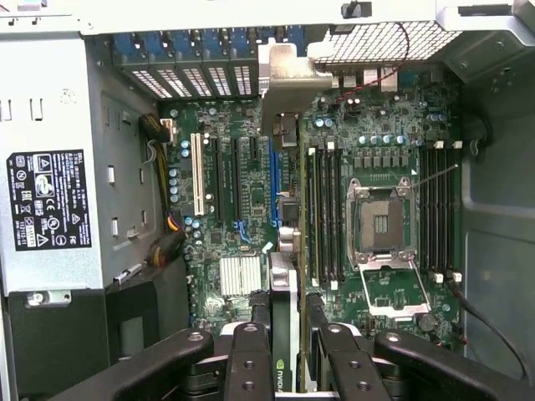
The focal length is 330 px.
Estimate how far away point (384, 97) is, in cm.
35.5
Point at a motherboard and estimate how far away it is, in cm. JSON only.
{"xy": [379, 159], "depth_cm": 35.7}
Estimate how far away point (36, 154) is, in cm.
21.2
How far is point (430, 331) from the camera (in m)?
0.37
